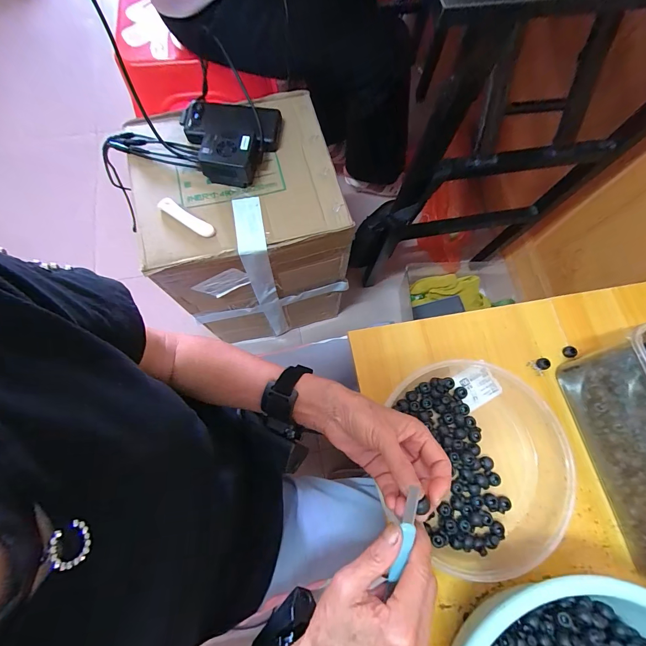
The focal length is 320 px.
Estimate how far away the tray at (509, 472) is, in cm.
39.1
